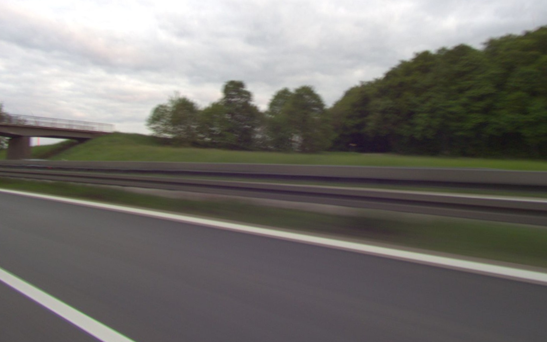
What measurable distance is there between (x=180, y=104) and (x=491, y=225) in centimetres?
6272

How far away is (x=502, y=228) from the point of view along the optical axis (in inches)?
270

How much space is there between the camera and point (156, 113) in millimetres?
65318

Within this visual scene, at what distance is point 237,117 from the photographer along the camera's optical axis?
74945 mm

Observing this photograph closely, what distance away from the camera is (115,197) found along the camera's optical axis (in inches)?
560

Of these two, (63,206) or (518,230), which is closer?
(518,230)

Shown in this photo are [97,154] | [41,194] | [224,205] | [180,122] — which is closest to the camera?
[224,205]

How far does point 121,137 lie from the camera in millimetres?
61511

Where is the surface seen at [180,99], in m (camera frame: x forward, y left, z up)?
(66.02, 15.53, 11.71)

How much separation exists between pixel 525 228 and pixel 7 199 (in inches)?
566

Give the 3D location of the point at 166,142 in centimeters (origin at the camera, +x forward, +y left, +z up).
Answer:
(6725, 1823, 472)

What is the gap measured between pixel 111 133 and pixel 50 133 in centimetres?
881

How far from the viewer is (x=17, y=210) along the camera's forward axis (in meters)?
10.5

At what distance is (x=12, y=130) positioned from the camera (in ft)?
169

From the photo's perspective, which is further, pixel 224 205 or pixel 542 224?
pixel 224 205

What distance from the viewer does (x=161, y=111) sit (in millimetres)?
65429

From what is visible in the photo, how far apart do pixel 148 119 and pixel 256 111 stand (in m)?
22.4

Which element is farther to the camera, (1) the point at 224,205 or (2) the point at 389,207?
(1) the point at 224,205

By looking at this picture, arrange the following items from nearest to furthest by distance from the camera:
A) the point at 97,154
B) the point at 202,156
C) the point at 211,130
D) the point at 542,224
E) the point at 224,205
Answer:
the point at 542,224 → the point at 224,205 → the point at 202,156 → the point at 97,154 → the point at 211,130

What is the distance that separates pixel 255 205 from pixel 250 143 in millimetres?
66637

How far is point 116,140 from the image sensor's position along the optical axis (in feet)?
196

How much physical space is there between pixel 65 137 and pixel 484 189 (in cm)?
5970

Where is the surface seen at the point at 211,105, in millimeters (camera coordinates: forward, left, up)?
(72746, 11411, 11698)
